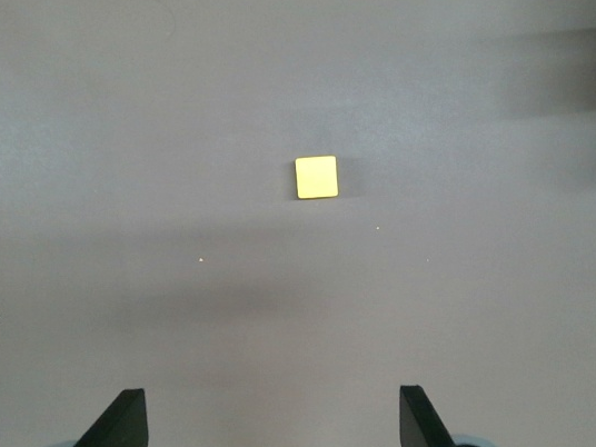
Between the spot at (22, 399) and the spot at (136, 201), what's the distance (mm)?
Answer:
355 mm
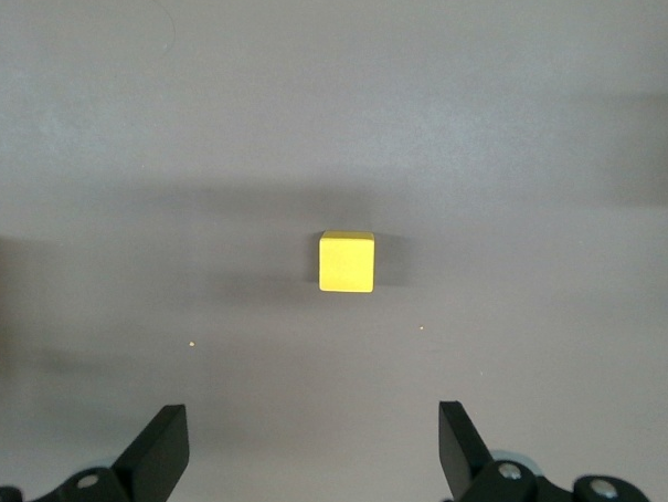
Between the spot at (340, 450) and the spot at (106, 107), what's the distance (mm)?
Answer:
436 mm
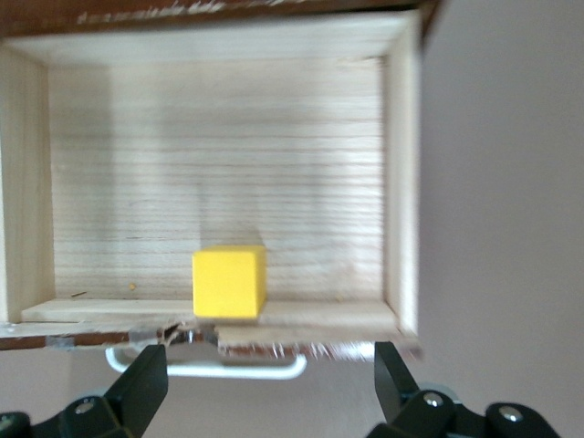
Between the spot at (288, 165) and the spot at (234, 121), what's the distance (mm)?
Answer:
61 mm
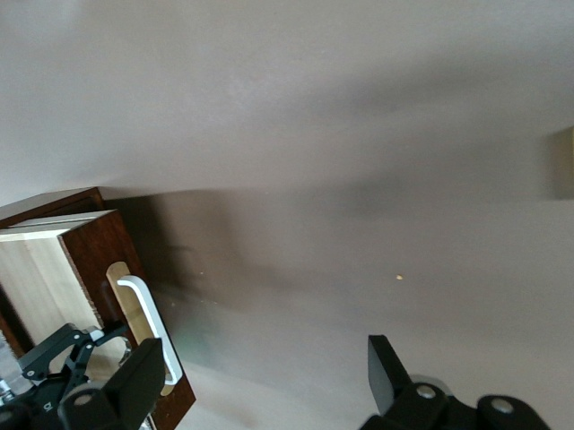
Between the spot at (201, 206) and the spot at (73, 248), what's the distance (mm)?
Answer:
160 mm
